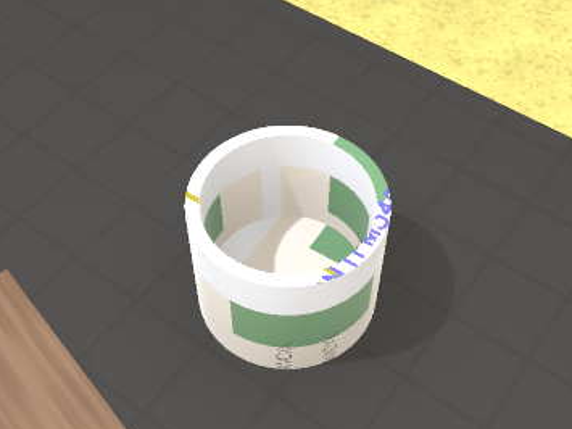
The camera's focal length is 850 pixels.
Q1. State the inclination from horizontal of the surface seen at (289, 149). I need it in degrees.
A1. roughly 90 degrees

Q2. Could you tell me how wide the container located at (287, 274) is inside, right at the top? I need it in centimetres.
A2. roughly 5 cm

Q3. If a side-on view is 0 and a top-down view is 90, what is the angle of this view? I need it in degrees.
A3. roughly 52 degrees

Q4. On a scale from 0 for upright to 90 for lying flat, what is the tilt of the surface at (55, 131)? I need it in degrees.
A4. roughly 90 degrees

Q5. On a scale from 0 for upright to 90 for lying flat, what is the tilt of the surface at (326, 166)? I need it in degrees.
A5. roughly 0 degrees

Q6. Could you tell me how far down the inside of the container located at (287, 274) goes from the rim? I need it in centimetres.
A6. roughly 4 cm

